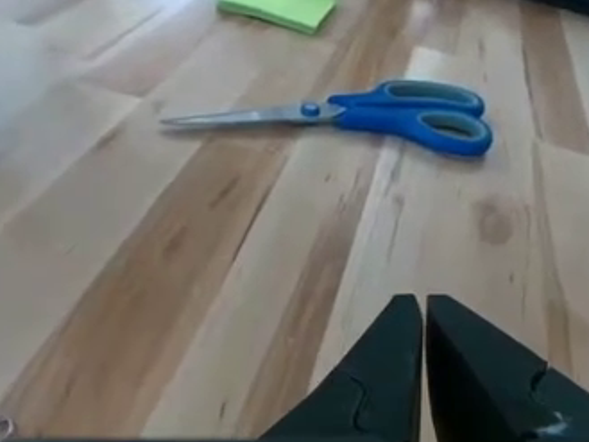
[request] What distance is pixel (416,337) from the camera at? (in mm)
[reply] roughly 83 mm
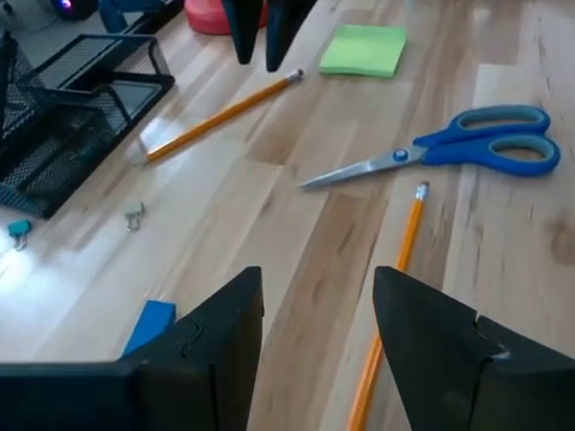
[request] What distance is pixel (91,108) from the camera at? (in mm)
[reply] roughly 352 mm
